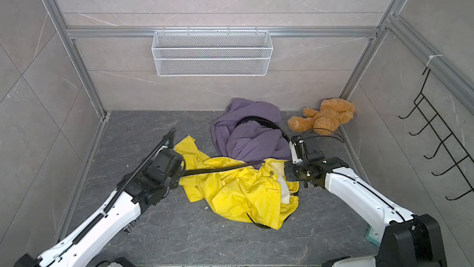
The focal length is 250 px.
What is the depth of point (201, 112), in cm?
123.6
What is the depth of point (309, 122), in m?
1.102
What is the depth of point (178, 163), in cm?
60.2
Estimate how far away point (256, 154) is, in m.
0.966
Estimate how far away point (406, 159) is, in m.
0.852
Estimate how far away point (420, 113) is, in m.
0.781
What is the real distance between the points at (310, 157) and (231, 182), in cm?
32.9
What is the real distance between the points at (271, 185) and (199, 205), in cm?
27.9
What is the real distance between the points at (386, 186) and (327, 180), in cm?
52.2
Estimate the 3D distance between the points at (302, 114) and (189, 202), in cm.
69.4
